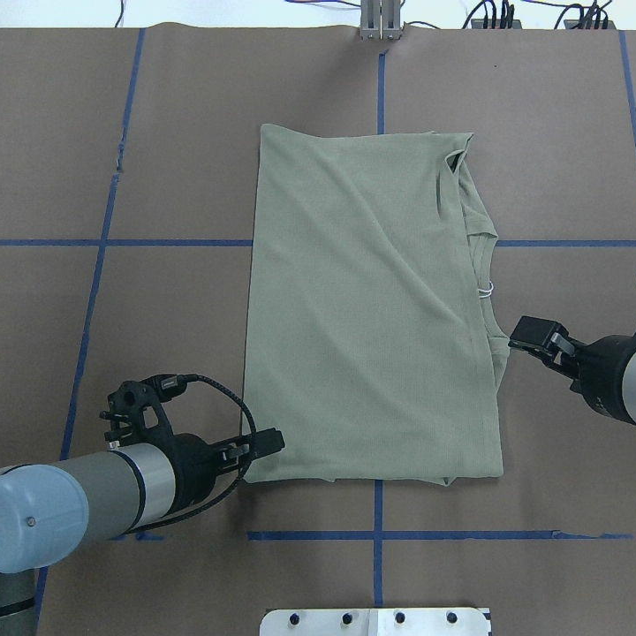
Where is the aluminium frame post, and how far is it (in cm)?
(380, 19), 99.1 cm
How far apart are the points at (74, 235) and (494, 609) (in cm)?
76.5
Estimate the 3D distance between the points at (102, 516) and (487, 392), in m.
0.476
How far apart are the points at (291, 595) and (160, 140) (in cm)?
68.6
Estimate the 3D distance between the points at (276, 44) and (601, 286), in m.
0.656
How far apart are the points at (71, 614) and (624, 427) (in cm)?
71.1
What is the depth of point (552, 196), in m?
0.931
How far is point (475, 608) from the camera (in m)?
0.721
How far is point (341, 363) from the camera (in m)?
0.816
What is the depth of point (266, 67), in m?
1.012
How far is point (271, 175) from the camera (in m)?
0.917
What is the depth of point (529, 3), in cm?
120.4
